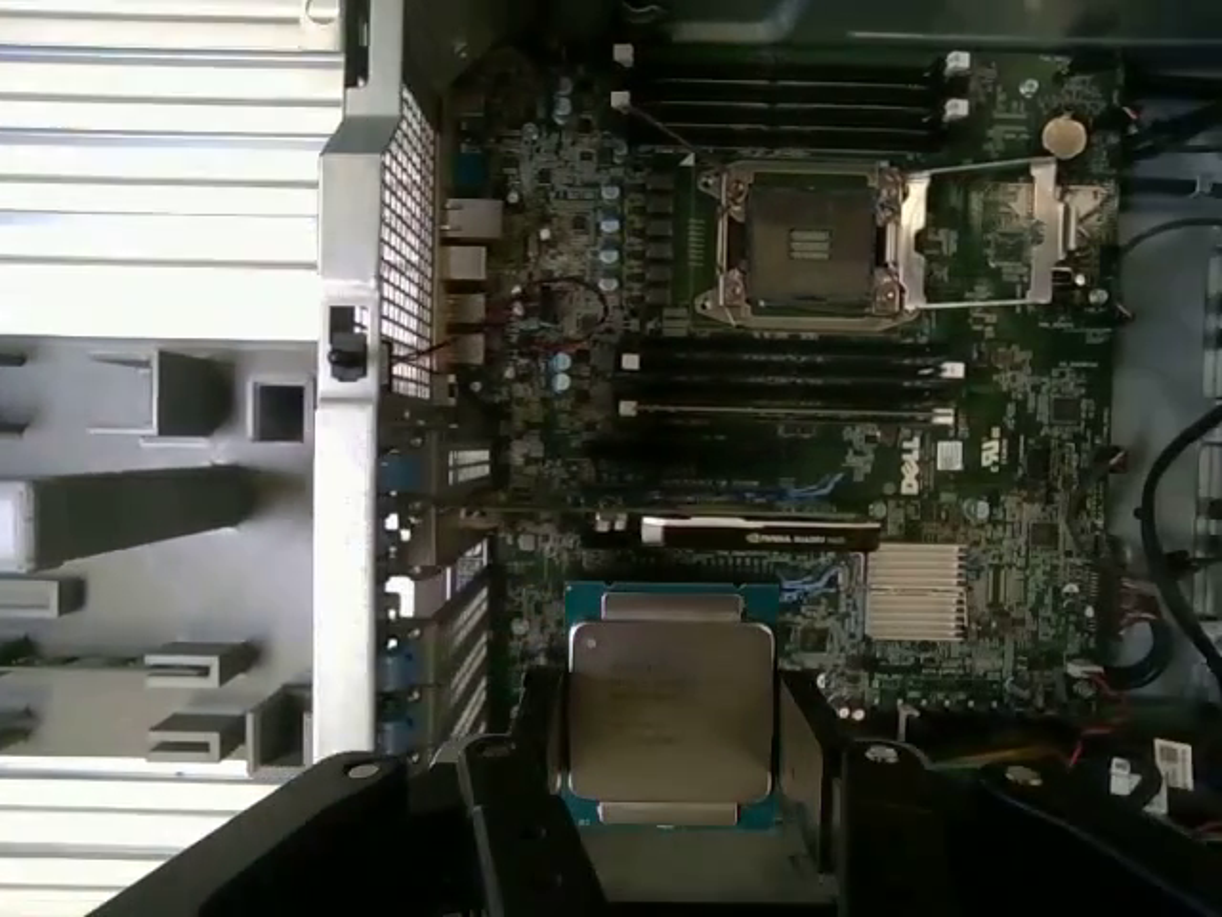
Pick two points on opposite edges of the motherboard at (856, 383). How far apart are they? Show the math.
True size: about 29.6 cm
Endpoints: (470, 383), (1110, 383)
Apparent size = 1110 - 470 = 640 px
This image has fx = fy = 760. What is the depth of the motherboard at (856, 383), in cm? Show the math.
Depth = focal length * true size / apparent size = 760 * 29.6 / 640 = 35.1 cm
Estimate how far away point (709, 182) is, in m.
0.346
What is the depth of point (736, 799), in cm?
15.7
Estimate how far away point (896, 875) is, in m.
0.081
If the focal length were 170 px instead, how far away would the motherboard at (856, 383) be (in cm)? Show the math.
Depth = focal length * true size / apparent size = 170 * 29.6 / 640 = 7.9 cm
